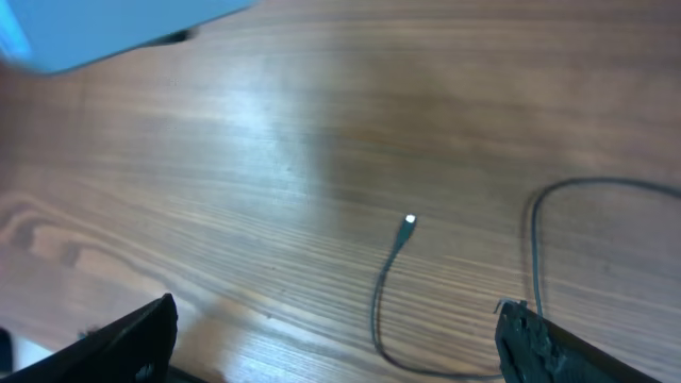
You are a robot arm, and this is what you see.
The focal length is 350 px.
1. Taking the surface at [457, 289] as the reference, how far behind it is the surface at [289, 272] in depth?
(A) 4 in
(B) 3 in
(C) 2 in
(B) 3 in
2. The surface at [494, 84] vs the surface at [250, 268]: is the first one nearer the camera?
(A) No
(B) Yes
(B) Yes
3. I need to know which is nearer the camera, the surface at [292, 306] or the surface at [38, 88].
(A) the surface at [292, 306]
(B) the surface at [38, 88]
(A) the surface at [292, 306]
